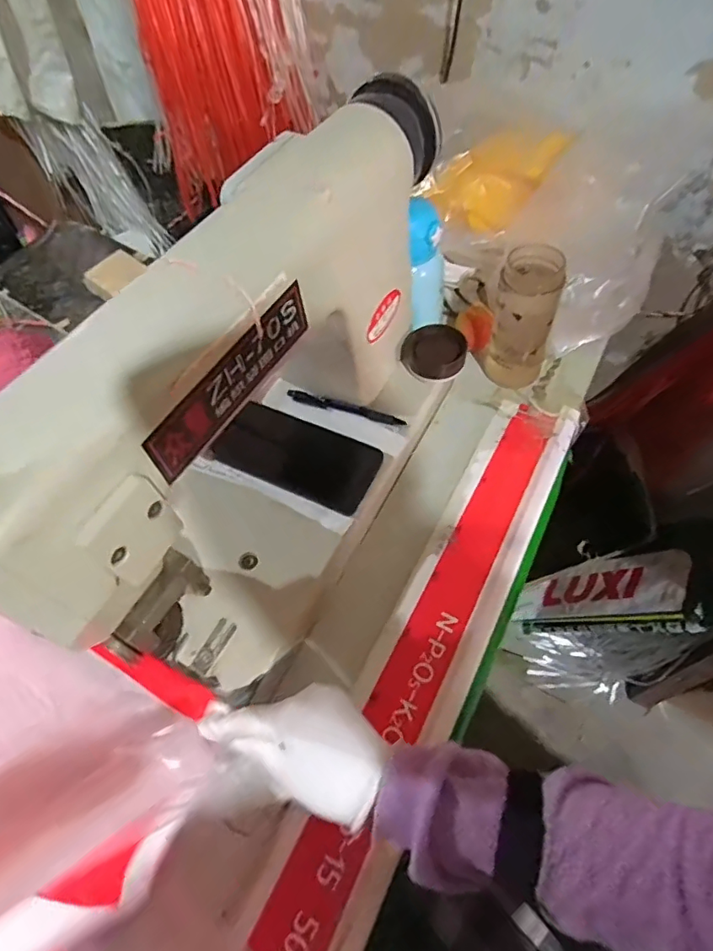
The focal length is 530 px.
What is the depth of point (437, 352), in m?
0.592
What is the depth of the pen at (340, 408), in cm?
57.9
